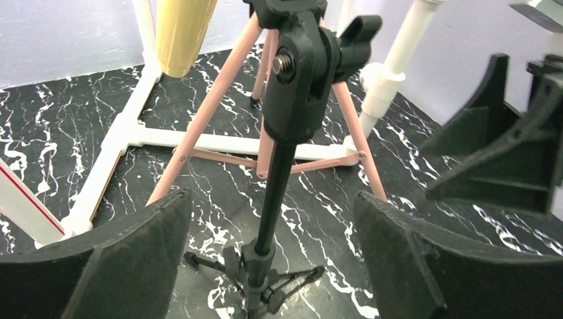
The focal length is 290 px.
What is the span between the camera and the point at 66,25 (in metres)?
0.49

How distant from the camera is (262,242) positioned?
7.29 inches

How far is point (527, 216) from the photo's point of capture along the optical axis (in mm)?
459

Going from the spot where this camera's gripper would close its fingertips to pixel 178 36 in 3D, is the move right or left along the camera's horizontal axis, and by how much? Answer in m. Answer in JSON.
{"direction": "left", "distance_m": 0.066}

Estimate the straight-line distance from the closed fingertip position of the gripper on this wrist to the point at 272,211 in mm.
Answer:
11

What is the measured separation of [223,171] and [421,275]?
1.256 feet

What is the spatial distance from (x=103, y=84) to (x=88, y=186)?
26.2cm

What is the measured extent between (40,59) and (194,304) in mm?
509

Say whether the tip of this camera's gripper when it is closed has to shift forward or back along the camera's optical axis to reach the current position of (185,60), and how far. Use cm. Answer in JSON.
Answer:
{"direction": "forward", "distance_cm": 7.3}

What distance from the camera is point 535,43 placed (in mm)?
443

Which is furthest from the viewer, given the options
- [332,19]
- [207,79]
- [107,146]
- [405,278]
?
[332,19]

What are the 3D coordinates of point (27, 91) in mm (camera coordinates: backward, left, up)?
(-505, 444, 126)

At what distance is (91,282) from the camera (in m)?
0.07

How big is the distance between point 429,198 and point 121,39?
593 millimetres

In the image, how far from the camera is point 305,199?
429 millimetres

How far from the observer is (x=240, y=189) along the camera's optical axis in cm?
42.7

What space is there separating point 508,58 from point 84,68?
2.155 feet

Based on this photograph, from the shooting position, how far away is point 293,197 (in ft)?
1.40

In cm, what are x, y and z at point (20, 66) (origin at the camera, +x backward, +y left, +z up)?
(-49.7, 44.8, 16.7)

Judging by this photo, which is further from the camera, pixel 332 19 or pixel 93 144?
pixel 332 19

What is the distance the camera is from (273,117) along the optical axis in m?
0.10

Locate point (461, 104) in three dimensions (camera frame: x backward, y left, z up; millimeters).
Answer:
(-569, -372, 117)

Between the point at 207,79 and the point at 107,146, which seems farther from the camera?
the point at 207,79

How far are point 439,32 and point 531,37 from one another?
0.494 ft

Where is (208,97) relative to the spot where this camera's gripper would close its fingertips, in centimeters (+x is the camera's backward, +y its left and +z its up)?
(-11.0, 5.9, 7.6)

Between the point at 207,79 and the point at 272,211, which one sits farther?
the point at 207,79

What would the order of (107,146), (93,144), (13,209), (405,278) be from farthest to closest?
1. (93,144)
2. (107,146)
3. (13,209)
4. (405,278)
